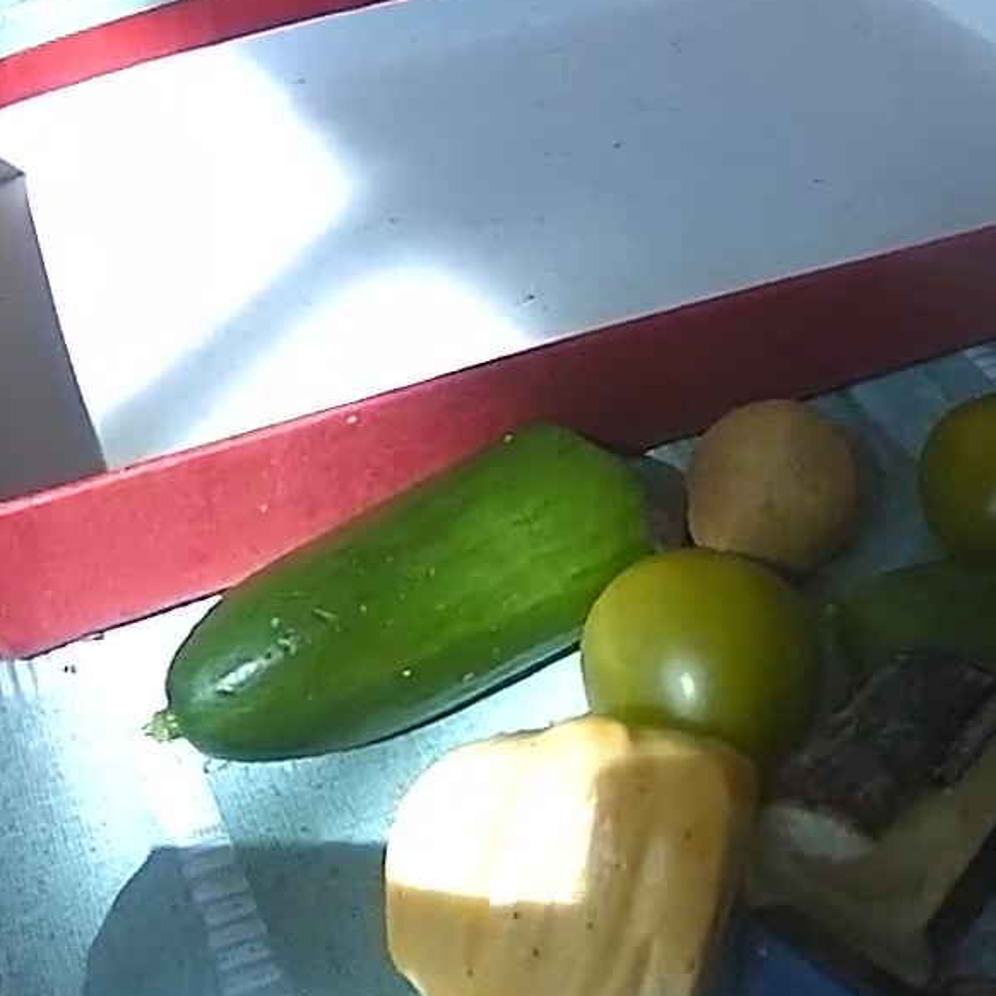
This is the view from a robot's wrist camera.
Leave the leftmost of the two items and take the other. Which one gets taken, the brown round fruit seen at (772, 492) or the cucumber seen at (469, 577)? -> the brown round fruit
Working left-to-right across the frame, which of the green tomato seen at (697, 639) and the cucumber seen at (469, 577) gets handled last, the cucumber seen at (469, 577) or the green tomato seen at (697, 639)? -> the green tomato
